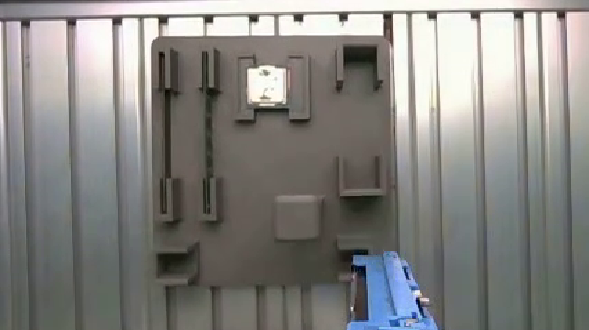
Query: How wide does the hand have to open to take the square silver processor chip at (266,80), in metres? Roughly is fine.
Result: 0.04
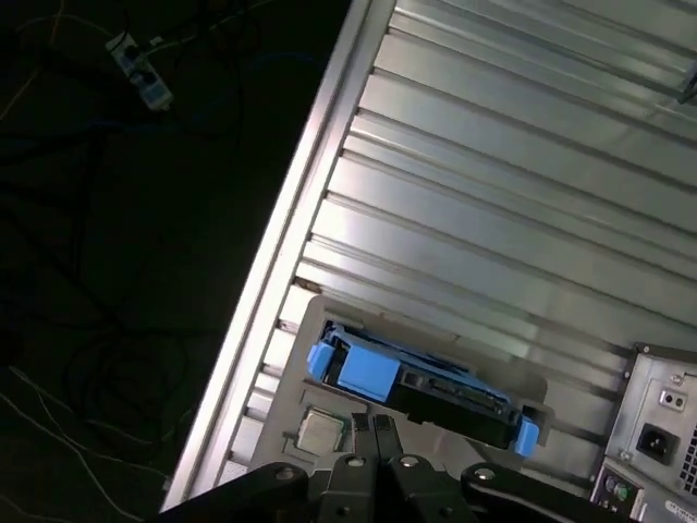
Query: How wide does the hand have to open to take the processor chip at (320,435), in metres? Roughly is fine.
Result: 0.03
